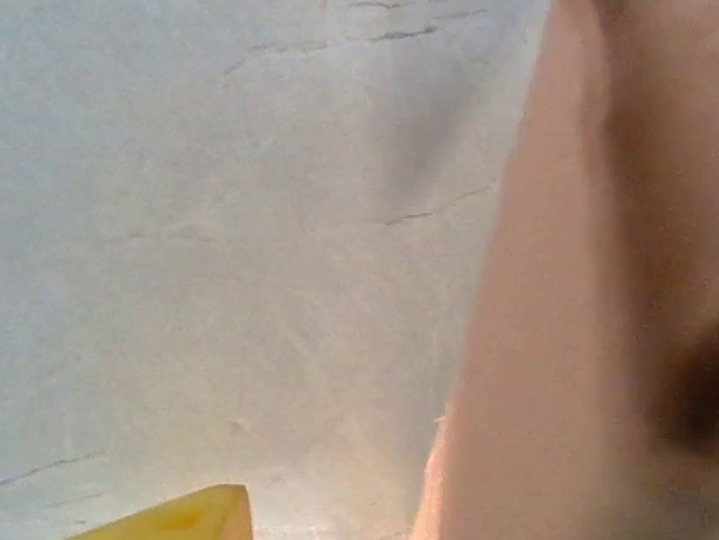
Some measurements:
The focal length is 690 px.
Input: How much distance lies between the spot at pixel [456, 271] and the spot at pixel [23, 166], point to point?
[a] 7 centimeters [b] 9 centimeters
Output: a
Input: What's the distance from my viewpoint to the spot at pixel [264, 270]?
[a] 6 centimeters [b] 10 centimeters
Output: b
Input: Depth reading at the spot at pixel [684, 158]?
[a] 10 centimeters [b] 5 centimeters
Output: a
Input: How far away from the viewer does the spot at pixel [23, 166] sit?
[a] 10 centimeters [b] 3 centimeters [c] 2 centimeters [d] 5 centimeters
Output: a
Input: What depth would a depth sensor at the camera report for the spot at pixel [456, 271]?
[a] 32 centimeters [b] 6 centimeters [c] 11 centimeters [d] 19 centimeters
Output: c
